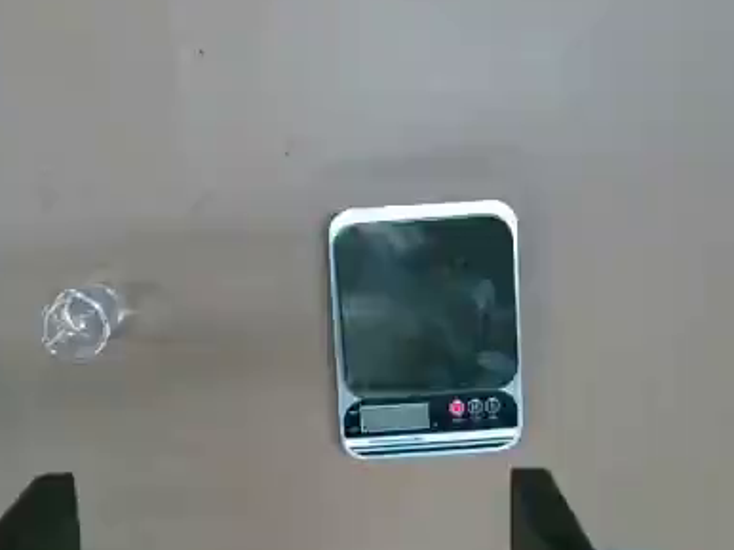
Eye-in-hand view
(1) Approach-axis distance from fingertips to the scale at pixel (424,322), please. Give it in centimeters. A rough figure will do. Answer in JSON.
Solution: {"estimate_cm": 42}
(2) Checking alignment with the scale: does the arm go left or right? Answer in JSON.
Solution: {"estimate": "right"}
